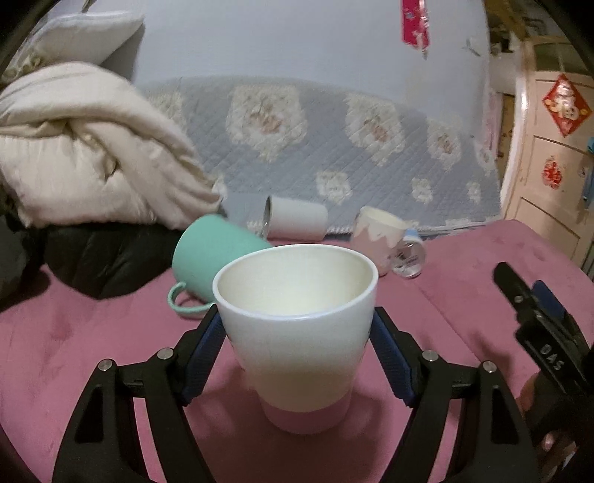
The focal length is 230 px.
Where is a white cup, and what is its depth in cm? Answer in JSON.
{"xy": [378, 230], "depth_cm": 30.9}
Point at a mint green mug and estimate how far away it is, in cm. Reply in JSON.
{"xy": [211, 242], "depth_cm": 20.1}
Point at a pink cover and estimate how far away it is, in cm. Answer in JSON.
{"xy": [240, 433], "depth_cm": 12.0}
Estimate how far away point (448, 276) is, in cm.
36.7
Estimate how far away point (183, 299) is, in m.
0.23
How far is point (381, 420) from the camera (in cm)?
14.4
